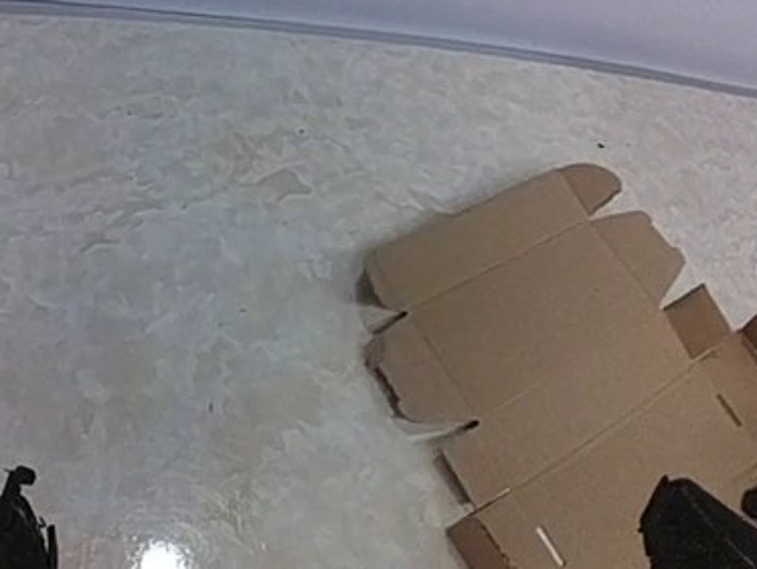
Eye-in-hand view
forward reach from the jaw tips to the cardboard at (583, 391):
29.4 centimetres
sideways move to the cardboard at (583, 391):
17.5 centimetres right
